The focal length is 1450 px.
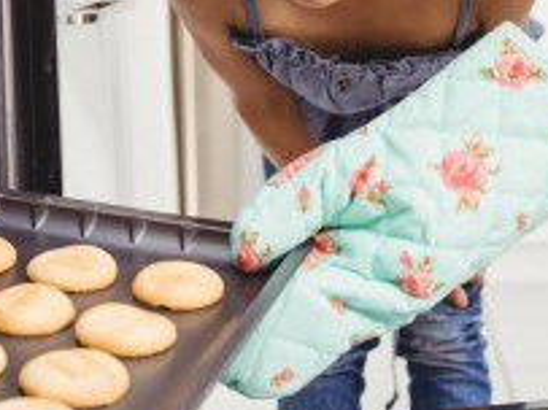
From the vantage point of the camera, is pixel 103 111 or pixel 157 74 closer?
pixel 103 111

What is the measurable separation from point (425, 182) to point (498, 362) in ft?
5.99

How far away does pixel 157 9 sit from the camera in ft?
7.50

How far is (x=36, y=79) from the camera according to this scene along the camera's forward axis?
1.13m

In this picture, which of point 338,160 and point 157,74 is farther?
point 157,74

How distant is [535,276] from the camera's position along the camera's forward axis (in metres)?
3.23

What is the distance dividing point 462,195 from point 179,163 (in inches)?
77.1

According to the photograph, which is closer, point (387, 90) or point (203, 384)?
point (203, 384)

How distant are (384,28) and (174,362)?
782 mm

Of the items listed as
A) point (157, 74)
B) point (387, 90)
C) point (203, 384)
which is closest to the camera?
point (203, 384)

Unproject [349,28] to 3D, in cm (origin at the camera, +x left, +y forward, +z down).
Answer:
(-8, 156, -19)

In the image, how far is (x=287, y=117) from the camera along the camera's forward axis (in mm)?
1625

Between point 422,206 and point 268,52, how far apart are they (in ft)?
2.09

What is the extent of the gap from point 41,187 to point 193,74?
1850 mm

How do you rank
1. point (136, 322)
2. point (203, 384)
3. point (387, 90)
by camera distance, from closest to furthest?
1. point (203, 384)
2. point (136, 322)
3. point (387, 90)

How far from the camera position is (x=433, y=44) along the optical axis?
1.54m

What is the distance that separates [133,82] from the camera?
6.67ft

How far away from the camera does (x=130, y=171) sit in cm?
183

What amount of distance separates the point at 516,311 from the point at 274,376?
2.13 metres

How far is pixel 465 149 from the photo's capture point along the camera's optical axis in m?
0.93

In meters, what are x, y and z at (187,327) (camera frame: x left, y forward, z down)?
(0.05, 0.88, 0.07)

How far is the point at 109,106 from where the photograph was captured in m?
1.65

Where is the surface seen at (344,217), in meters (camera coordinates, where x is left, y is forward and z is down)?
(-0.05, 0.96, 0.01)
